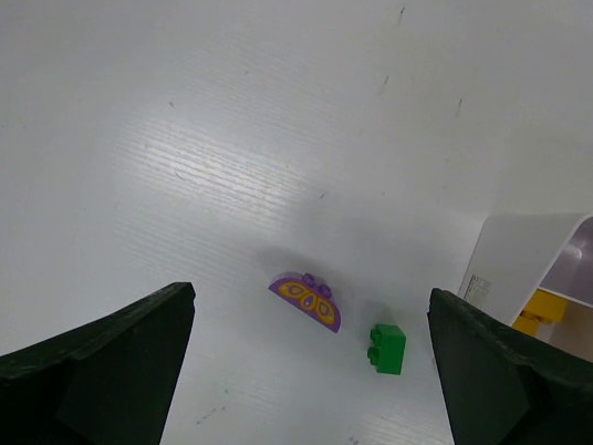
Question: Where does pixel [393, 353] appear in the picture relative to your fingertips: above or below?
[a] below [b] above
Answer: [a]

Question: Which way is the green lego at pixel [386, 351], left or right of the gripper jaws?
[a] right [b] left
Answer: [a]

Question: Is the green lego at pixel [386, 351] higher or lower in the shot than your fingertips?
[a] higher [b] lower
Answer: [b]

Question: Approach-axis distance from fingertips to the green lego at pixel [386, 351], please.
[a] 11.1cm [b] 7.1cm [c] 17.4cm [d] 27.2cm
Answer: [b]

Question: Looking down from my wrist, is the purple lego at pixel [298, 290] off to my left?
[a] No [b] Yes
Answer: [b]

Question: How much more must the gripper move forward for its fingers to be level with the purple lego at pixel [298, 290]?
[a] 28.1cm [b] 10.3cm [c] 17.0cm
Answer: [b]

